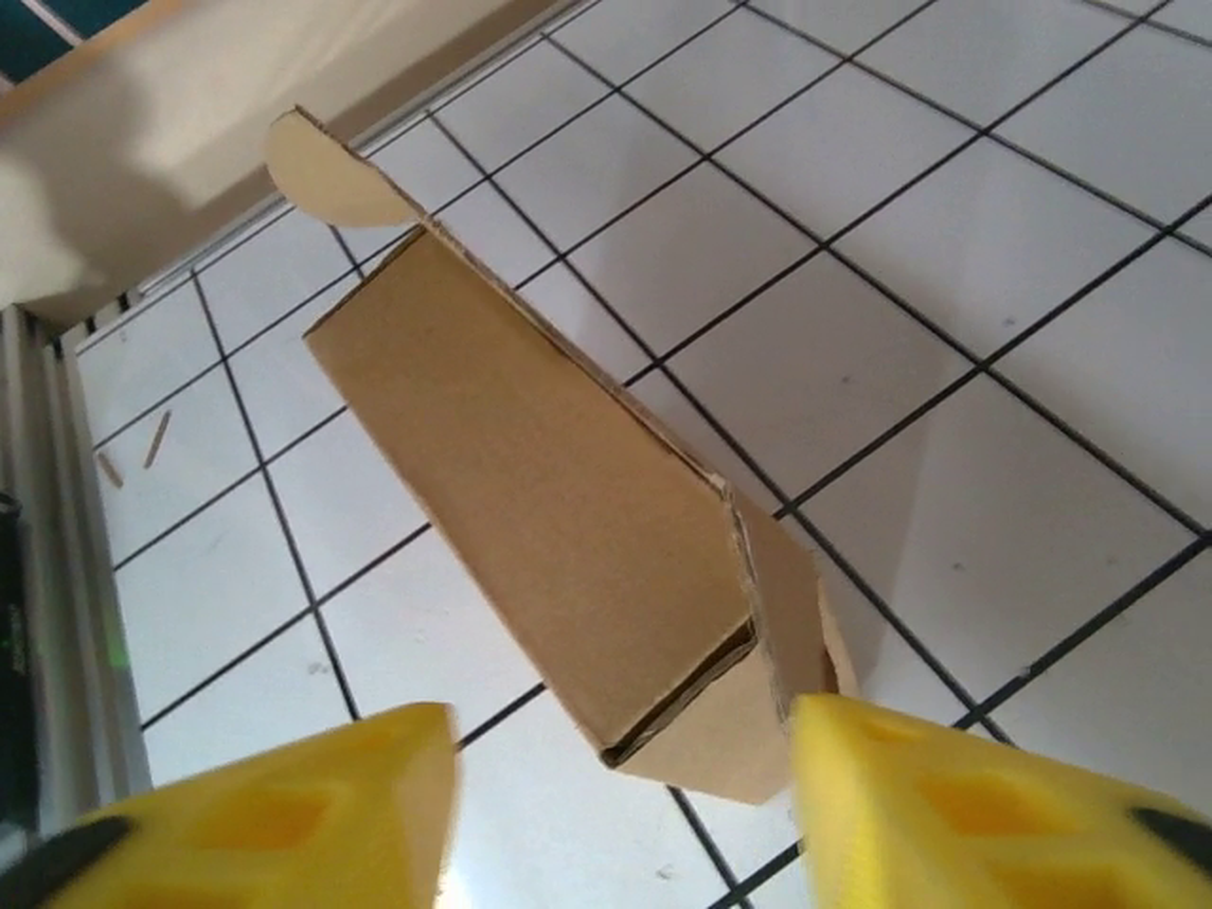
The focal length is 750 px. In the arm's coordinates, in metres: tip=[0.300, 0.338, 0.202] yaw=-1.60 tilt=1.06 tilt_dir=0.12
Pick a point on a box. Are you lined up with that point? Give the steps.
Box: pixel (663, 605)
Going straight down, the gripper lands at: (772, 865)
Offset right in the image ≈ -0.001 m
Offset up in the image ≈ 0.033 m
Image right, in the arm's axes = (cos(yaw), sin(yaw)) = (cos(-1.60), sin(-1.60)) = (-0.029, -1.000)
Image up, in the arm's axes = (-sin(yaw), cos(yaw)) = (1.000, -0.029)
Move = offset right × image right + offset up × image up = -0.001 × (-0.029, -1.000) + 0.033 × (1.000, -0.029) = (0.033, 0.000) m
Goal = tip + move = (0.300, 0.338) + (0.033, 0.000) = (0.333, 0.338) m
Distance to move = √(0.033² + 0.000²) = 0.033 m
Lined up (within 0.02 m)? 0.033 ≥ 0.02, so no
